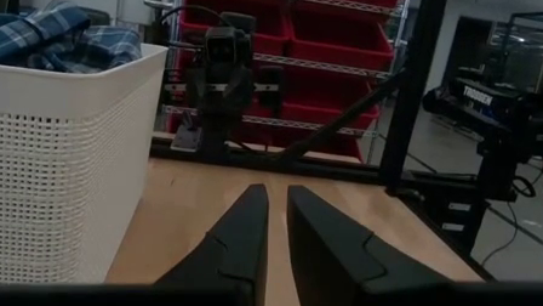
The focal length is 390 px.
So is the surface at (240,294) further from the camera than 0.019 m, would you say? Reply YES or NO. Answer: YES.
